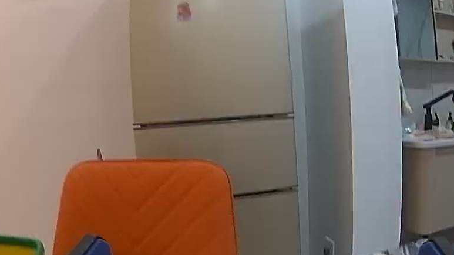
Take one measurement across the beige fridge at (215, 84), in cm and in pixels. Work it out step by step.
True size ≈ 50.7 cm
Edge pixels: (133, 89), (290, 80)
Size in the image = √((290 - 133)² + (89 - 80)²) = 157 px
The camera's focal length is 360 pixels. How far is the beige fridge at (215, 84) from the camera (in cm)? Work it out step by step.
Distance = focal length × true size / size in the image = 360 × 50.7 / 157 = 116.3 cm
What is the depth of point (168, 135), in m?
1.09
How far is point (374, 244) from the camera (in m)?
1.38
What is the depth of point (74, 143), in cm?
146.9
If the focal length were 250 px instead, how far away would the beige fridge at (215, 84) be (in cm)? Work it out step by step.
Distance = focal length × true size / size in the image = 250 × 50.7 / 157 = 80.7 cm
